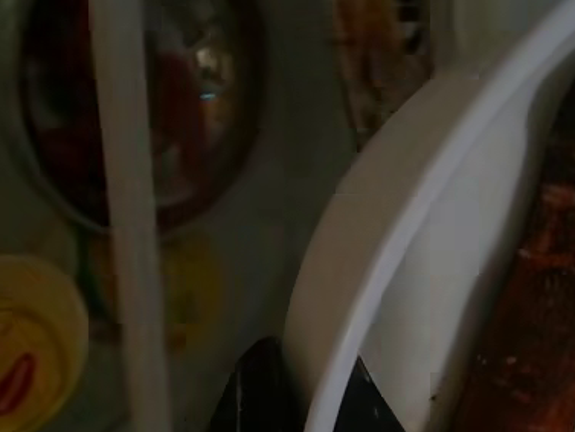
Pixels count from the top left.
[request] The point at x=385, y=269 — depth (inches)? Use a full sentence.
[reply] By my estimate, the point at x=385, y=269 is 2.9 inches from the camera.
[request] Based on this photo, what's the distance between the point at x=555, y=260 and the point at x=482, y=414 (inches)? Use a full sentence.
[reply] The real-world distance between the point at x=555, y=260 and the point at x=482, y=414 is approximately 1.5 inches.
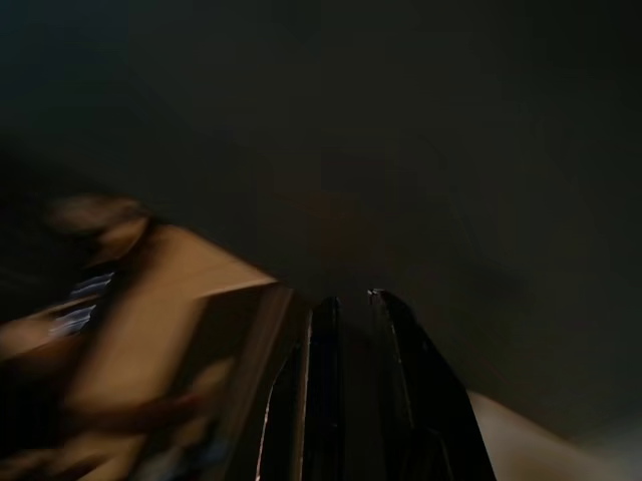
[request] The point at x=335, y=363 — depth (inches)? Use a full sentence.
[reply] By my estimate, the point at x=335, y=363 is 2.8 inches from the camera.
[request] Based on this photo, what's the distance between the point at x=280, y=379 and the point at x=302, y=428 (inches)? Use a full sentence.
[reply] The real-world distance between the point at x=280, y=379 and the point at x=302, y=428 is approximately 0.4 inches.
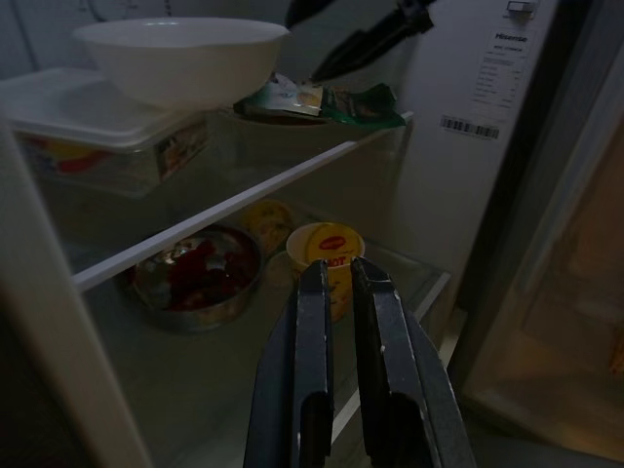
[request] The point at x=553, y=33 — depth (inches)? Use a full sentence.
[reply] By my estimate, the point at x=553, y=33 is 14.9 inches from the camera.
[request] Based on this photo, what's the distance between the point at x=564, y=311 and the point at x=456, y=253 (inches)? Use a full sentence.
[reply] The real-world distance between the point at x=564, y=311 and the point at x=456, y=253 is approximately 5.8 inches.
